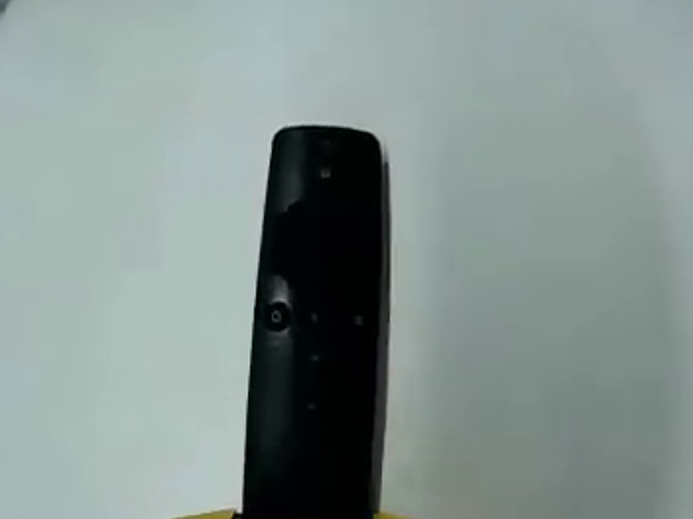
pixel (660, 280) distance from lens - 131 millimetres
pixel (150, 130) camera range - 164 millimetres
camera range to pixel (225, 223) - 147 millimetres
real distance pixel (2, 425) to pixel (225, 223) - 142 millimetres
range to pixel (315, 10) - 177 millimetres
